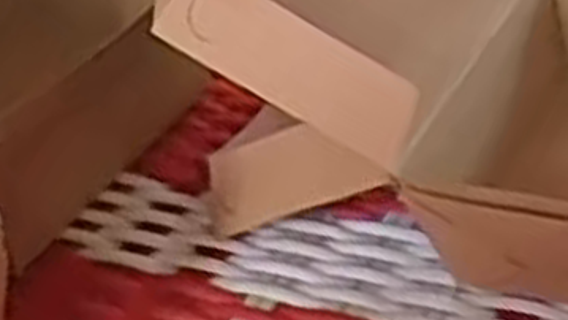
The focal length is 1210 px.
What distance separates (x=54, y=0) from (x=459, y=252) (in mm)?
216

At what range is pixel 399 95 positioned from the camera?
36.6cm

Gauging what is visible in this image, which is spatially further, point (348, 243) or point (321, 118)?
point (348, 243)

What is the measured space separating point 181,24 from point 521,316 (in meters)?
0.144

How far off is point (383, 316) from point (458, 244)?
39 millimetres

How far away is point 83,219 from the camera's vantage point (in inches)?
18.56

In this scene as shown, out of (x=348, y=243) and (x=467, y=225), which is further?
(x=348, y=243)

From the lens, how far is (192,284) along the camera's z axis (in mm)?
434

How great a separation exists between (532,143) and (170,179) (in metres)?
0.144

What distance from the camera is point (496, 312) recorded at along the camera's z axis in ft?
1.298

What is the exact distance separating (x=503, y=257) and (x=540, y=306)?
0.025 metres

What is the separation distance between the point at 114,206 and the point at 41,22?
0.295 ft

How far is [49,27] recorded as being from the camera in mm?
513

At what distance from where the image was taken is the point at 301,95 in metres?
0.380

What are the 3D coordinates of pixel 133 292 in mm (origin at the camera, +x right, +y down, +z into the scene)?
(-52, 46, 433)

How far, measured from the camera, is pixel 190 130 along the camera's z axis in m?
0.503

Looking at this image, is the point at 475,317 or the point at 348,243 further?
the point at 348,243

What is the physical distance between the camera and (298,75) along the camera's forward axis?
0.379 meters

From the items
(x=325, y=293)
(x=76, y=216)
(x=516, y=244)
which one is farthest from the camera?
(x=76, y=216)

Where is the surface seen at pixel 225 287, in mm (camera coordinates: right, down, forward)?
(-20, 44, 429)

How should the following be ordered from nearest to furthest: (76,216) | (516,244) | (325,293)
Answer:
1. (516,244)
2. (325,293)
3. (76,216)

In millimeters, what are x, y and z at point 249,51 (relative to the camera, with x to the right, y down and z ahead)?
(-11, -34, 384)

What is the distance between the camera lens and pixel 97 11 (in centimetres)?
51.1
